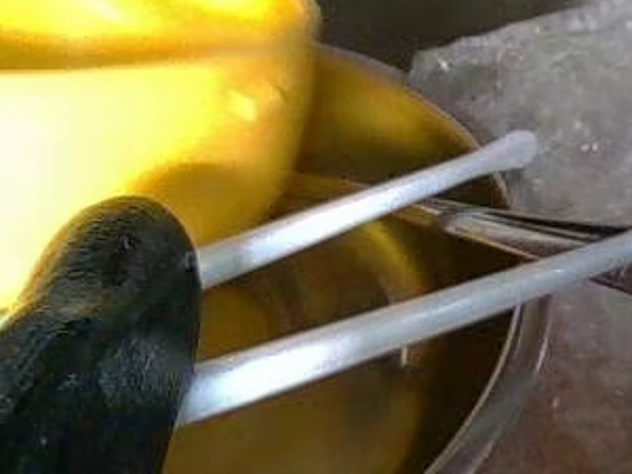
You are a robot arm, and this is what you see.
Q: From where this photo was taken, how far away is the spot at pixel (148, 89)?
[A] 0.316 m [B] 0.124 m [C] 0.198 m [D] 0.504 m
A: B
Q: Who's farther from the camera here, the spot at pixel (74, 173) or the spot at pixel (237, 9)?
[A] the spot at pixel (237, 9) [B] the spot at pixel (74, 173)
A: A
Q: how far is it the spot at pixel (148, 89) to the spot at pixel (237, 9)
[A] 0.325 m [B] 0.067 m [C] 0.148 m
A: B
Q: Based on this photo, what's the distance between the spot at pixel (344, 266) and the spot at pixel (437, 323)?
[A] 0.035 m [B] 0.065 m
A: B
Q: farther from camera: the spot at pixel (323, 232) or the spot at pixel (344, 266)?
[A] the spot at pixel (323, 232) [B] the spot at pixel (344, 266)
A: B
